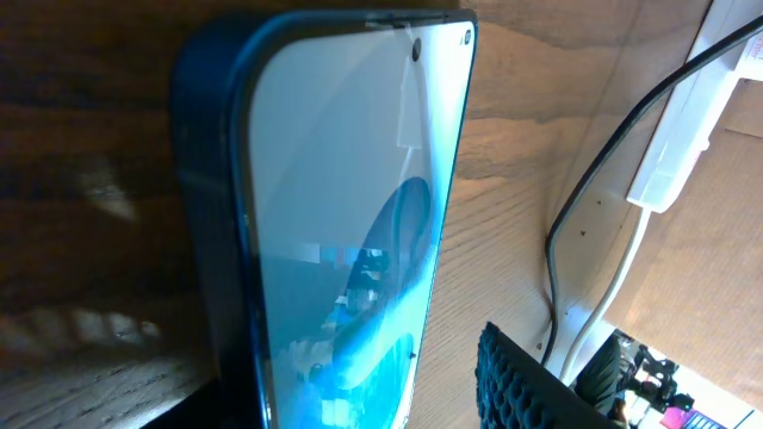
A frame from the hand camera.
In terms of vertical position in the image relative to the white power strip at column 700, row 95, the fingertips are further down.
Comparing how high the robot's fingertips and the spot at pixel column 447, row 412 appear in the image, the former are higher.
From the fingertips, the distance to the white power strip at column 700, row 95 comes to 27 cm.
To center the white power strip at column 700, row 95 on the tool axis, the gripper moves 20 cm right and 3 cm up.
